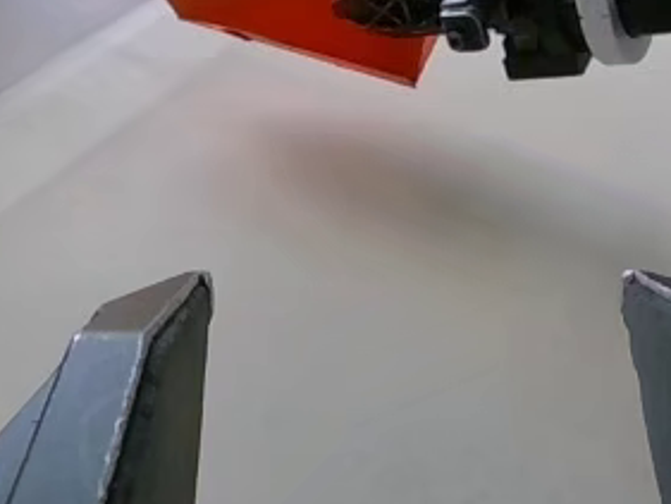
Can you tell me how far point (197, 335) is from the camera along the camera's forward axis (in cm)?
9.0

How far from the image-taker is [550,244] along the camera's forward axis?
374 mm

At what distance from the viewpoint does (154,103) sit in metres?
0.430

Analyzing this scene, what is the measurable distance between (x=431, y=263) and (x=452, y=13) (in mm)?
94

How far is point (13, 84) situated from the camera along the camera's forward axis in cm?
42.8

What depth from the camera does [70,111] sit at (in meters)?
0.416

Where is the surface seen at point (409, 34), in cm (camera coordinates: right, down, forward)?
(2.9, -8.6, 37.1)

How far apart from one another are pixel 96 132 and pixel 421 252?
151mm

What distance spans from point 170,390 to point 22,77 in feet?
1.277

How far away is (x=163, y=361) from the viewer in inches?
2.99

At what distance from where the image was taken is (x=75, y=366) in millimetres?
75

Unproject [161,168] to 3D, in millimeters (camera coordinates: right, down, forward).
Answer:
(-72, -35, 389)

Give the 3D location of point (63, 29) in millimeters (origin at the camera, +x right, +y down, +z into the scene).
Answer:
(-137, -112, 473)

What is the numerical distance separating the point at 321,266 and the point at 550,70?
121 mm

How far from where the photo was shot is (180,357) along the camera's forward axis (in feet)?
0.268

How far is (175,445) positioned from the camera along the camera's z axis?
3.06 inches
